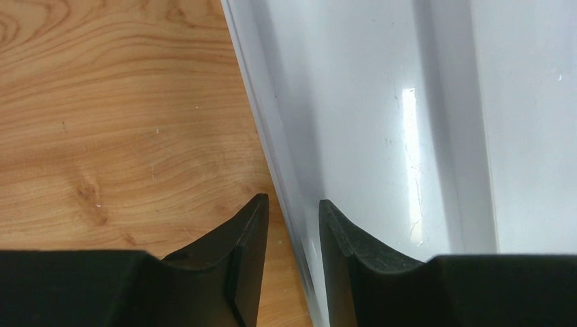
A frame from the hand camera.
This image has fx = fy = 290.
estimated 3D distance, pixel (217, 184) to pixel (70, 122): 0.085 m
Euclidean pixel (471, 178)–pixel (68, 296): 0.162 m
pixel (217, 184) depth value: 0.159 m
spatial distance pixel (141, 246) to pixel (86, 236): 0.034 m
